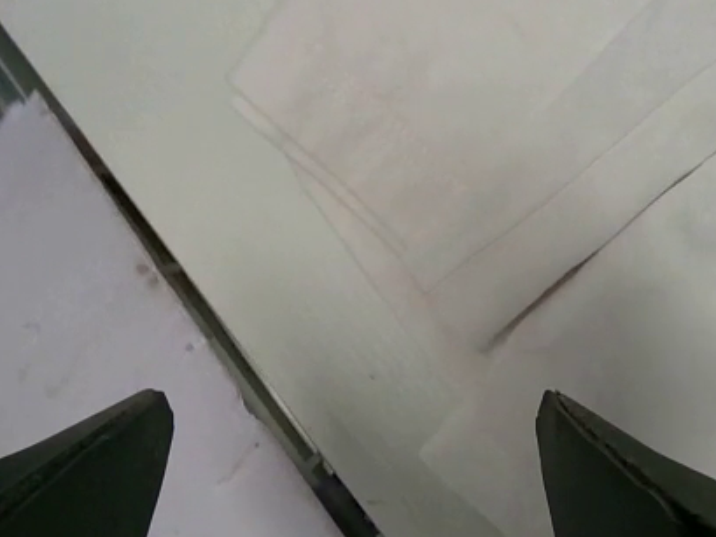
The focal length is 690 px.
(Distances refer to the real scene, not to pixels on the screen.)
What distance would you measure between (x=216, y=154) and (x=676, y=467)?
19.5cm

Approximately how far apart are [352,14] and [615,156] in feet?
0.300

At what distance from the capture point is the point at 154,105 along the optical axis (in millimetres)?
260

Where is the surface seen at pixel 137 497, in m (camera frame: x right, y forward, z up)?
(-0.042, 0.128, -0.044)

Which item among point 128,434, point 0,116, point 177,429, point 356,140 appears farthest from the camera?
point 0,116

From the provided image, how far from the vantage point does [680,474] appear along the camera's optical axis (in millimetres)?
94

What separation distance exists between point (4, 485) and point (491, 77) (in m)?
0.163

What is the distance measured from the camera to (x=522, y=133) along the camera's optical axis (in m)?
0.198

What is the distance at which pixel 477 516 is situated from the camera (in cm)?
22.0

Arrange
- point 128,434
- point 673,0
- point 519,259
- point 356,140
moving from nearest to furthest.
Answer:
point 128,434, point 673,0, point 519,259, point 356,140

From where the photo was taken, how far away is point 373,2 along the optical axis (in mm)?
215

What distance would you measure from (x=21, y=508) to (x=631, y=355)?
160 millimetres

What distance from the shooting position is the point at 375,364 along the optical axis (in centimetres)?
23.1

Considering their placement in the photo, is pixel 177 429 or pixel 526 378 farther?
pixel 177 429

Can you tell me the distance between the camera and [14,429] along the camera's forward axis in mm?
315

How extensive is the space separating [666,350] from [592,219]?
4.2 centimetres

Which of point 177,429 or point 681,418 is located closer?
point 681,418

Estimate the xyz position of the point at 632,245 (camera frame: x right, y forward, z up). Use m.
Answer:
(0.076, 0.187, 0.006)

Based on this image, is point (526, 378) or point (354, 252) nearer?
point (526, 378)

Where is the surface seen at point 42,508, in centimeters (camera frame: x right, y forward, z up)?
(-4.4, 9.3, -3.3)

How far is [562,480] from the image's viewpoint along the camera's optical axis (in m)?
0.128

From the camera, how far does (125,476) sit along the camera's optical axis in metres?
0.122

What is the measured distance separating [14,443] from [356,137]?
0.727ft
